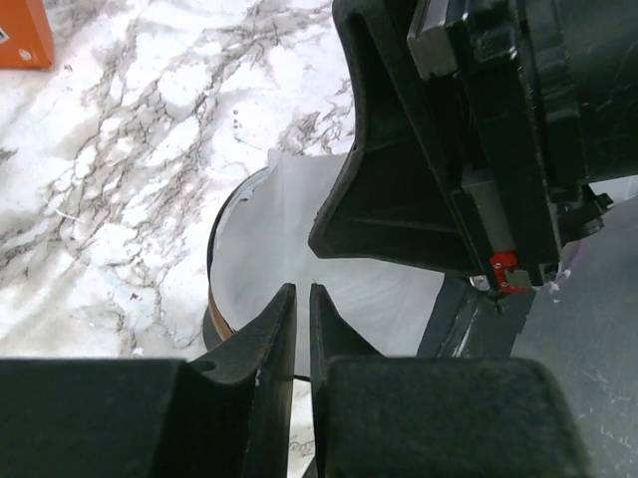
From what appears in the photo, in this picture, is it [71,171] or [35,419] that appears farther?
[71,171]

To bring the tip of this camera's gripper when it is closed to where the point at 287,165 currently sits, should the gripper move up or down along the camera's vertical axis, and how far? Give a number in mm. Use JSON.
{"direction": "up", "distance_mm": 54}

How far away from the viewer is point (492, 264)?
0.118 m

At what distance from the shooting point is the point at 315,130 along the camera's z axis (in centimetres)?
46.3

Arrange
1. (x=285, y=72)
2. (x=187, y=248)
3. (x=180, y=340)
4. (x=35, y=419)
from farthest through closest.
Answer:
(x=285, y=72)
(x=187, y=248)
(x=180, y=340)
(x=35, y=419)

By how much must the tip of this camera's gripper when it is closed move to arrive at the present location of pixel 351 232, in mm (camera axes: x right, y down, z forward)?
(19, -24, 14)

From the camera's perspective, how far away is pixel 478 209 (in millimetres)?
104

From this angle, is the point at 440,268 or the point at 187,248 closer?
the point at 440,268

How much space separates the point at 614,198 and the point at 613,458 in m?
0.312

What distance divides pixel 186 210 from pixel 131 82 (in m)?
0.155

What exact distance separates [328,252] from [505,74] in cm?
11.5

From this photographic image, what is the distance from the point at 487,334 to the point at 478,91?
42.3 cm

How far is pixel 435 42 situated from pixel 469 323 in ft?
1.388

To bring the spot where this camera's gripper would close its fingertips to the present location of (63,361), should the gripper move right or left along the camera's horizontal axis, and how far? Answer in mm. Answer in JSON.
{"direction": "left", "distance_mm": 16}

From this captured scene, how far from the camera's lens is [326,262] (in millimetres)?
190

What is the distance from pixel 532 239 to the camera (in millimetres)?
103

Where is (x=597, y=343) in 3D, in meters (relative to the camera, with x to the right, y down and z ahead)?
(0.353, 0.127, 0.495)

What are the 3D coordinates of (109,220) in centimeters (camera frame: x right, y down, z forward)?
(-19.3, -2.1, 35.1)

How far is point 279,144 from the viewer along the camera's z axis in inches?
17.29

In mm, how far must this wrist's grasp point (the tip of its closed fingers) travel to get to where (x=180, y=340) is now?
230

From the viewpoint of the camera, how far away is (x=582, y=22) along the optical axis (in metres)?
0.078

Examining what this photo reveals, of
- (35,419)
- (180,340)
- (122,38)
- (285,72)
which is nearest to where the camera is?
(35,419)

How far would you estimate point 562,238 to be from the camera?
395mm

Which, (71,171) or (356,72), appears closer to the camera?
(356,72)

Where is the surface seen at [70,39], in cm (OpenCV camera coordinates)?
(-25.9, -21.0, 39.7)

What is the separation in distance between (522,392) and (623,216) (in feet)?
2.385

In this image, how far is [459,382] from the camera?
0.107 feet
